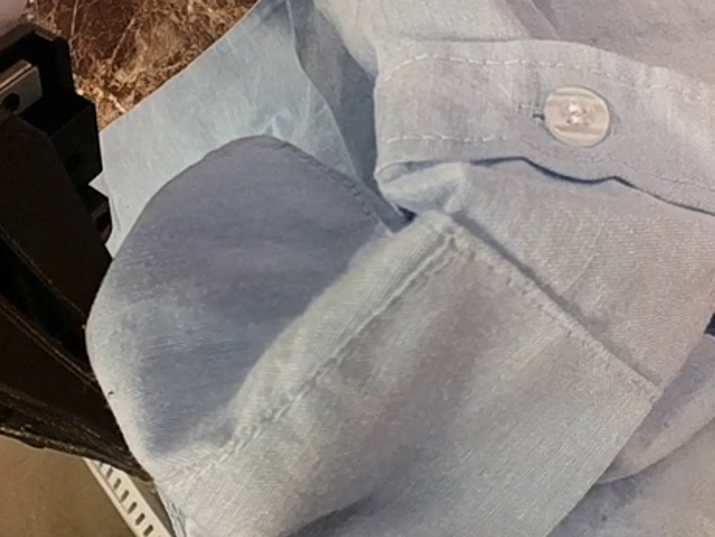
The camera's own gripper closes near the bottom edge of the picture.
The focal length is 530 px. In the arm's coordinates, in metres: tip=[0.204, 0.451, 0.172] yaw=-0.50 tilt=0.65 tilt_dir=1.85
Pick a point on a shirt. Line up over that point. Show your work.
Shirt: at (463, 346)
Spot straight below the gripper: (488, 369)
Offset right in the image ≈ 0.029 m, ignoring height (the point only appears left of the landing spot because of the viewpoint)
Offset up in the image ≈ 0.040 m
Image right, in the arm's axes = (cos(yaw), sin(yaw)) = (cos(-0.50), sin(-0.50)) = (0.878, -0.479)
Image up, in the arm's axes = (-sin(yaw), cos(yaw)) = (0.479, 0.878)
Move = offset right · image right + offset up · image up = 0.029 · (0.878, -0.479) + 0.040 · (0.479, 0.878) = (0.045, 0.021) m
New position = tip + move = (0.204, 0.451) + (0.045, 0.021) = (0.249, 0.472) m
Length of the move = √(0.045² + 0.021²) = 0.050 m
Lined up to begin with (within 0.02 m)? 0.050 ≥ 0.02, so no
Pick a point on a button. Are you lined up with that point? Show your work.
Button: at (574, 115)
Spot straight below the gripper: (488, 369)
Offset right in the image ≈ 0.043 m
Offset up in the image ≈ 0.074 m
Image right, in the arm's axes = (cos(yaw), sin(yaw)) = (cos(-0.50), sin(-0.50)) = (0.878, -0.479)
Image up, in the arm's axes = (-sin(yaw), cos(yaw)) = (0.479, 0.878)
Move = offset right · image right + offset up · image up = 0.043 · (0.878, -0.479) + 0.074 · (0.479, 0.878) = (0.073, 0.044) m
New position = tip + move = (0.204, 0.451) + (0.073, 0.044) = (0.277, 0.495) m
Length of the move = √(0.073² + 0.044²) = 0.085 m
Lined up (within 0.02 m)? 0.085 ≥ 0.02, so no
